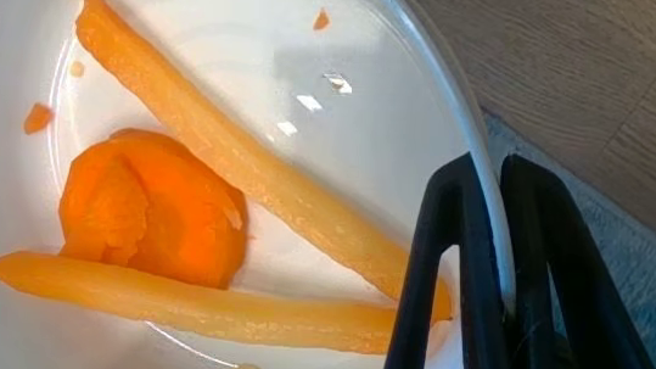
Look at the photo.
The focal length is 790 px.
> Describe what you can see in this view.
A shiny white dish holds two long, pale orange sticks that look like fries or cut vegetables, a rounded bright orange piece and a few small orange bits. Black gripper fingers straddle the dish's rim on the right. Beyond the rim there is a brownish wood-grain surface and some blue-grey textured material.
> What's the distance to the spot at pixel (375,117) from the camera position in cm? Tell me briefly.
It's 13.8 cm away.
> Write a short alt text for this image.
Black gripper fingers at the rim of a white dish holding orange pieces of food.
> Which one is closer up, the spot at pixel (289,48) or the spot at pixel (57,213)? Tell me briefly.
The spot at pixel (289,48).
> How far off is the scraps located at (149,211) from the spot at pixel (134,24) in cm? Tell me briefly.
The distance is about 3.4 cm.
